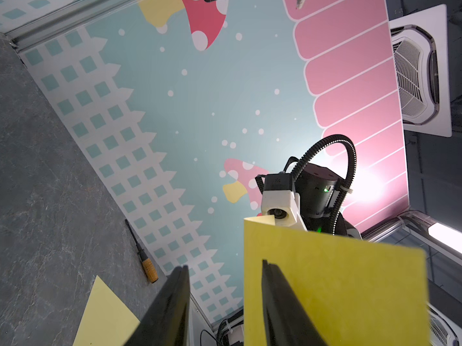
Is the gripper more to the left than the yellow sheet near (107, 325) is? Format: JSON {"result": false}
What distance is the yellow sheet near (107, 325) from the camera at, in inches? Format: JSON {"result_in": 13.7}
in gripper-cam coordinates, is the yellow sheet near (107, 325) an up move or a down move? Format: JSON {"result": "down"}
